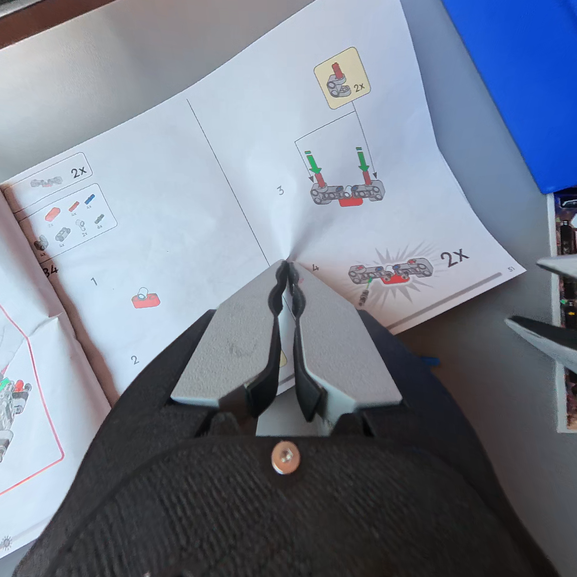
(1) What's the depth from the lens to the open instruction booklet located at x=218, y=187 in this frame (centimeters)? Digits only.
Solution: 15.3
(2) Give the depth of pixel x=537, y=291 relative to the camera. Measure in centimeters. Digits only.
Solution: 15.8
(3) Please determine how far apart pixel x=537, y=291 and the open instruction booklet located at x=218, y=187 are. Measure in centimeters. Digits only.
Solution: 21.7
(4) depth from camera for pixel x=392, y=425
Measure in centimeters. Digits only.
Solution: 5.9
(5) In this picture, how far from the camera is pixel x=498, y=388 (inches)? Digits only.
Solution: 6.1
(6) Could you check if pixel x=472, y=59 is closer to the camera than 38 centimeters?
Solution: yes
